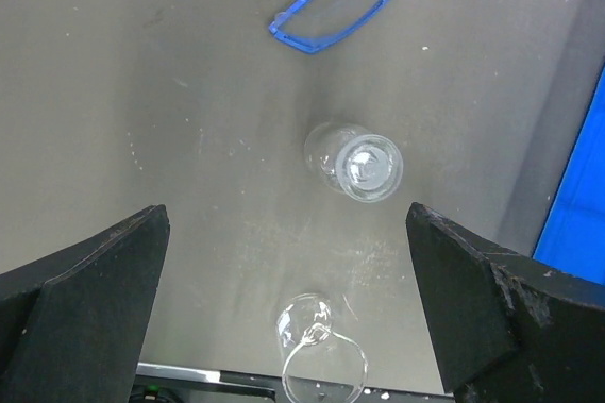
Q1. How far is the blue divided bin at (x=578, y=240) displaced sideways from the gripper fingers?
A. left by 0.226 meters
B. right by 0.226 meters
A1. B.

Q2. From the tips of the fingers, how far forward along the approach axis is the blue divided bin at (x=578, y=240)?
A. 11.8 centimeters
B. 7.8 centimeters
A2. B.

